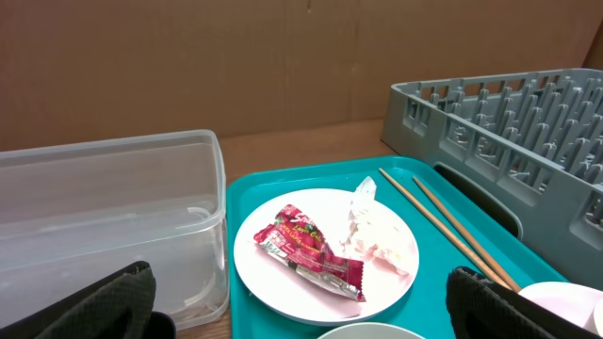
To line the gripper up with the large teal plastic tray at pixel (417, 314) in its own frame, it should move 0.101 m right and 0.157 m down.
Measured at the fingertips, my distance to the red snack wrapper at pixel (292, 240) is 0.230 m.
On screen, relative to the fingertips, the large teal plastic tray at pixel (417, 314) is lower.
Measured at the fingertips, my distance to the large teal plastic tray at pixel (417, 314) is 0.218 m.
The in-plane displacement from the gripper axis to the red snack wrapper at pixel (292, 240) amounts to 0.010 m left and 0.135 m down.
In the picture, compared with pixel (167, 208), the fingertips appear lower.
